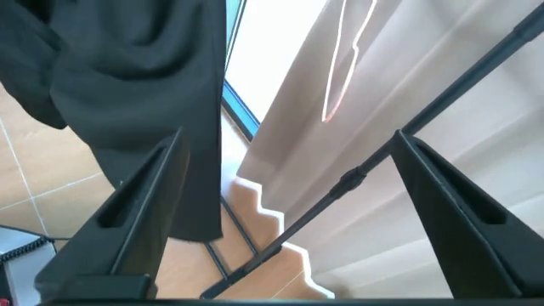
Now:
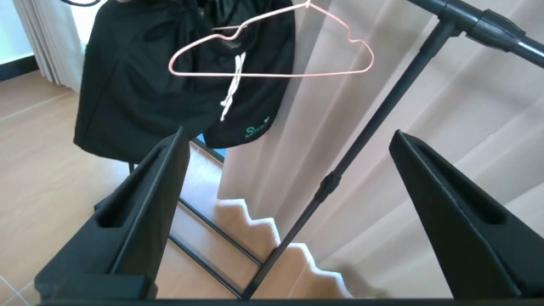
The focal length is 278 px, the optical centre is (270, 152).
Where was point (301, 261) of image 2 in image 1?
[297, 266]
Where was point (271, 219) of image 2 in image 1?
[281, 214]
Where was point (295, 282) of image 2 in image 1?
[284, 285]
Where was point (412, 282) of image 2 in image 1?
out of view
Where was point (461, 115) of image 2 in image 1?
[533, 152]
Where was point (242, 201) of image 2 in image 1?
[259, 186]
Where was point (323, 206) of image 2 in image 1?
[338, 212]
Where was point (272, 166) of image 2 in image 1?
[299, 156]
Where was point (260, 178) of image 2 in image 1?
[283, 167]
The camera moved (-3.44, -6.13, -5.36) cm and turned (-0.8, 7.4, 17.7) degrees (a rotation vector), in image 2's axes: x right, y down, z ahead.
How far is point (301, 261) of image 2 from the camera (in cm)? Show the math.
In image 1: (297, 266)
Lens distortion: small
Corrected for the turn = (297, 266) rotated by (0.8, -7.4, -17.7) degrees = (294, 252)
Disparity in y = 252 - 261 = -9 px, too small to triangulate
Depth by eye ≈ 132.7 cm
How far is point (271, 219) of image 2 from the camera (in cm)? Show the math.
In image 1: (281, 214)
Lens distortion: small
Corrected for the turn = (281, 214) rotated by (0.8, -7.4, -17.7) degrees = (263, 209)
Disparity in y = 209 - 219 = -10 px
Pixels from centre = 209 - 152 = 57 px
Depth = (focal length * move down - pixels from centre * move ahead) / disparity = (278 * (-6.13) - 57 * (-5.36)) / (-10) = (-1704.14 - (-305.52)) / (-10) = -1398.62 / (-10) = 139.9 cm
